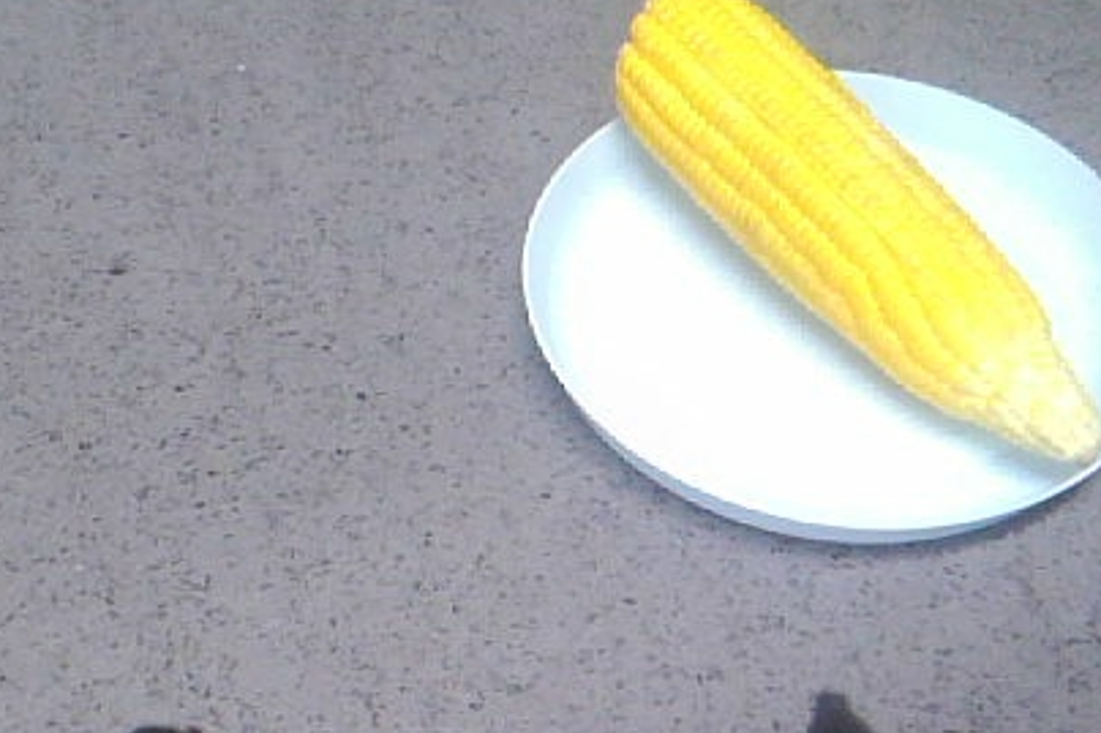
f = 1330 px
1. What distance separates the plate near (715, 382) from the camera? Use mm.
~382 millimetres.
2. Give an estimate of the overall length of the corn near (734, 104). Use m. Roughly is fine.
~0.18 metres.
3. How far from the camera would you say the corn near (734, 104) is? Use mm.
~378 millimetres.
